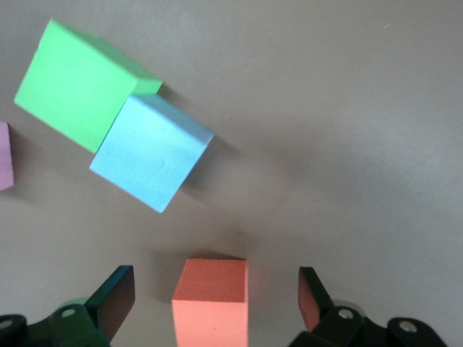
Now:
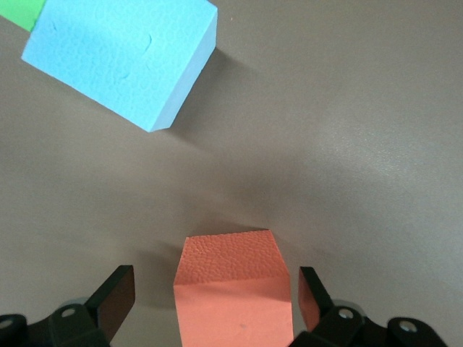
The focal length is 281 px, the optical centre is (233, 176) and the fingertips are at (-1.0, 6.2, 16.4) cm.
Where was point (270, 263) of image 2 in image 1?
[236, 291]
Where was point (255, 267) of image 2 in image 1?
[226, 293]
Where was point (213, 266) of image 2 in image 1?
[200, 288]
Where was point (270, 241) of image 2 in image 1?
[243, 271]
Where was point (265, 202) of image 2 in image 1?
[243, 242]
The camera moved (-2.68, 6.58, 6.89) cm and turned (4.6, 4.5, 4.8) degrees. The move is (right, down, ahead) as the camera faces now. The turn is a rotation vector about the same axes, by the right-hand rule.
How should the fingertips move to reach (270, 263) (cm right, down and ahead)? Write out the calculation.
Same point in image 1: (236, 291)
Lens distortion: small
Corrected for the turn = (236, 291) rotated by (-4.6, -4.5, -4.8) degrees = (225, 319)
Parallax in y = 319 − 263 = 56 px
Pixels from centre = 319 − 176 = 143 px
Depth = (focal length × move down − pixels from centre × move ahead) ÷ parallax = (281 × 6.58 − 143 × 6.89) ÷ 56 = (1848.98 − 985.27) ÷ 56 = 863.71 ÷ 56 = 15.4 cm
Right of the camera = (x − centre x) × depth ÷ focal length = (270 − 233) × 15.4 ÷ 281 = 2.0 cm
Down from the camera = (y − centre y) × depth ÷ focal length = (263 − 176) × 15.4 ÷ 281 = 4.8 cm
Offset = (right, down, depth) − fingertips = (2.0, 4.8, 15.4) − (-1.0, 6.2, 16.4) = (3.0, -1.4, -1.0) cm
Between the fingers? maybe
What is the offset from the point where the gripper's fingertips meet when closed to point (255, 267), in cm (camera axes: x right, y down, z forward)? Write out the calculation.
Same point in image 1: (226, 293)
Lens distortion: small
Corrected for the turn = (226, 293) rotated by (-4.6, -4.5, -4.8) degrees = (214, 322)
Parallax in y = 322 − 267 = 55 px
Pixels from centre = 322 − 176 = 146 px
Depth = (focal length × move down − pixels from centre × move ahead) ÷ parallax = (281 × 6.58 − 146 × 6.89) ÷ 55 = (1848.98 − 1005.94) ÷ 55 = 843.04 ÷ 55 = 15.3 cm
Right of the camera = (x − centre x) × depth ÷ focal length = (255 − 233) × 15.3 ÷ 281 = 1.2 cm
Down from the camera = (y − centre y) × depth ÷ focal length = (267 − 176) × 15.3 ÷ 281 = 5.0 cm
Offset = (right, down, depth) − fingertips = (1.2, 5.0, 15.3) − (-1.0, 6.2, 16.4) = (2.2, -1.2, -1.1) cm
Between the fingers? maybe
